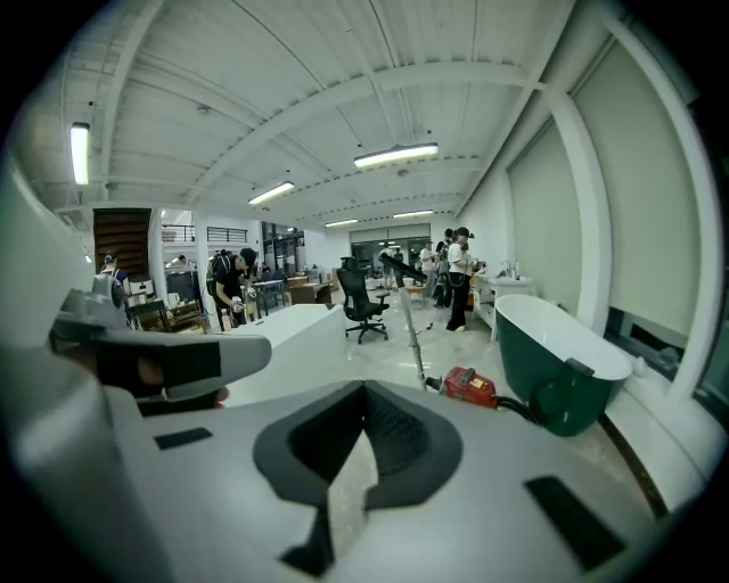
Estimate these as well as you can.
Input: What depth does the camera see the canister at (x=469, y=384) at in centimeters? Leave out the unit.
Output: 73
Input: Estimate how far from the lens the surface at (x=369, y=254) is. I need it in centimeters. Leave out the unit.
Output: 528
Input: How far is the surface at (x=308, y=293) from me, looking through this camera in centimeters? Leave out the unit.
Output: 292
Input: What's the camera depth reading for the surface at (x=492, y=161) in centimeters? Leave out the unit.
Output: 204
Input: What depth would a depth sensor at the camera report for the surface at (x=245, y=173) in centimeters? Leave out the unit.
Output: 235
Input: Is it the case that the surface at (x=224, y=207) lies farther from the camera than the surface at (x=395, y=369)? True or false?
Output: true
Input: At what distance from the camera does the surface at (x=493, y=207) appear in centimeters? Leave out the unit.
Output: 258
